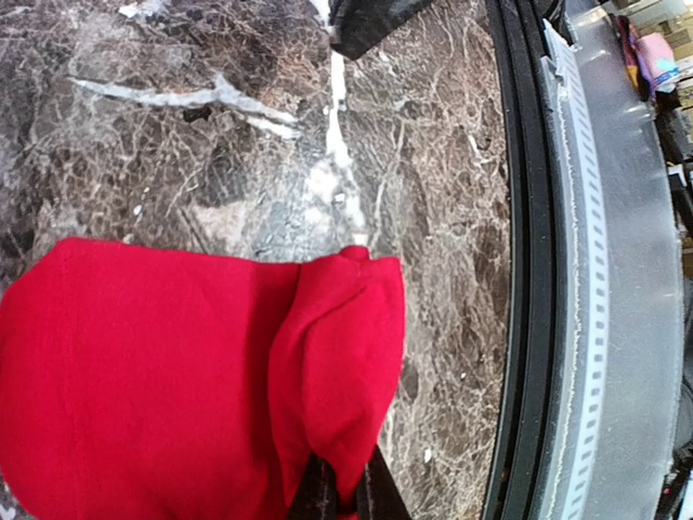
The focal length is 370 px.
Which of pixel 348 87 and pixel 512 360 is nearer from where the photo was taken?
pixel 348 87

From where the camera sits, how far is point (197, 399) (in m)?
0.083

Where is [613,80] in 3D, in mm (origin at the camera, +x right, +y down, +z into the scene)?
(344, -226, 338)

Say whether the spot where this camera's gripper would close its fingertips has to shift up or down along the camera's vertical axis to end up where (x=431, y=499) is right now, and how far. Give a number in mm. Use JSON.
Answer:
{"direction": "down", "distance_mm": 41}

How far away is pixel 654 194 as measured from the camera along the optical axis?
0.348 metres

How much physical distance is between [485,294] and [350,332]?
3.45 inches

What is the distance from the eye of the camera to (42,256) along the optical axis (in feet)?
0.239

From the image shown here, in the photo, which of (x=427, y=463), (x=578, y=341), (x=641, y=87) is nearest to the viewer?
(x=427, y=463)

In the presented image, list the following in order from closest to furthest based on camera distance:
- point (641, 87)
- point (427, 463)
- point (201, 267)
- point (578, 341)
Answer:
point (201, 267), point (427, 463), point (578, 341), point (641, 87)

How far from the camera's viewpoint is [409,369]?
0.404 ft

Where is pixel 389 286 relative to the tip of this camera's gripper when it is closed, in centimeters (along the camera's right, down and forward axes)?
(1.1, -4.6, 0.0)

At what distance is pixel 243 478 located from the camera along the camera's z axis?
0.084m

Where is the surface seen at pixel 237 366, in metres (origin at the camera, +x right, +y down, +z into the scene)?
(-0.025, 0.026, 0.089)

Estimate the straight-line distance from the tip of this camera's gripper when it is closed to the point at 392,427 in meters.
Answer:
0.032

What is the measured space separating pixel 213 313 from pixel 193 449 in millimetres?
35

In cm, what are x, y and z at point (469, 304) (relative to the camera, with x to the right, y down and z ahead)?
(5.3, 1.7, 14.2)

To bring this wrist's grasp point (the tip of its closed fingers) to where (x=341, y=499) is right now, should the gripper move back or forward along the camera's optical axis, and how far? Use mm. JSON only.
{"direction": "back", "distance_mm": 22}

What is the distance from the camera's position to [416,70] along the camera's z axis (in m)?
0.146

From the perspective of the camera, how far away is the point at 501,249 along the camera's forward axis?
0.516ft

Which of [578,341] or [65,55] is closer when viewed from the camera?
[65,55]

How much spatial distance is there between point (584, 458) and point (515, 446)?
89 millimetres

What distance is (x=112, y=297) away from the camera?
77mm

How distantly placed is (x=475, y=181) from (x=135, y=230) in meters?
0.134

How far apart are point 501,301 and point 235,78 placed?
138mm

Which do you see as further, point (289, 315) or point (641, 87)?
point (641, 87)

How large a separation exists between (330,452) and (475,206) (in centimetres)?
11.8

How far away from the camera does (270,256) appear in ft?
0.340
